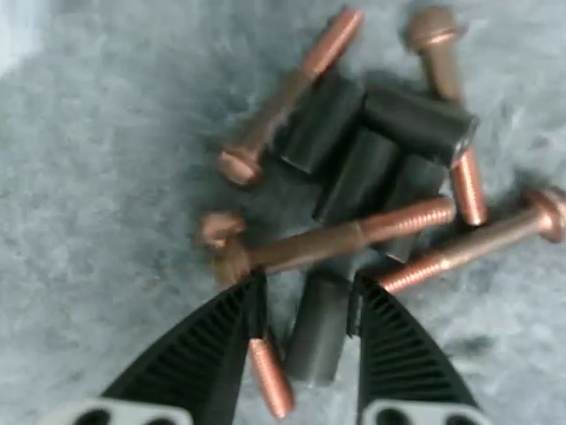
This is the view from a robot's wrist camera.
**What distance is the bolts at pixel (345, 240) from the camera at? Use meters.**
0.127

**How far into the scene is the sleeves at pixel (416, 119), counting from the camera? Use meters.**
0.130

**What's the distance from my viewpoint to the point at (111, 401)? Use meters.**
0.072

**Need to know if the point at (81, 238) is further from the camera than the point at (432, 376). Answer yes or no.**
Yes

**Checking: how far is the point at (195, 148) from my camera right now? Use meters.**
0.143

